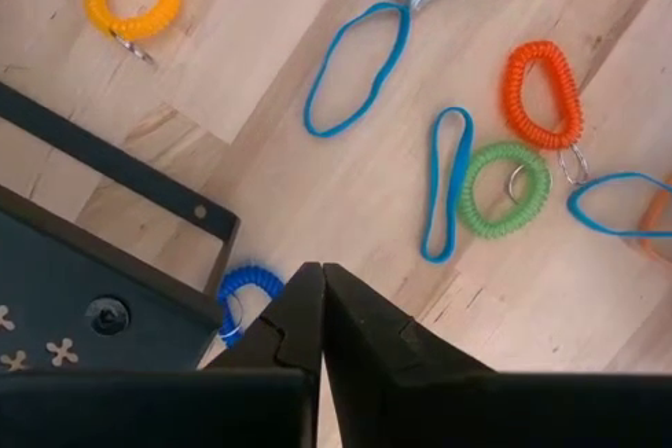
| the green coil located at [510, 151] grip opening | 4.5 cm. |
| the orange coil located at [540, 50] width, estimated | 3.8 cm. |
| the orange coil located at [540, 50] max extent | 5.7 cm. |
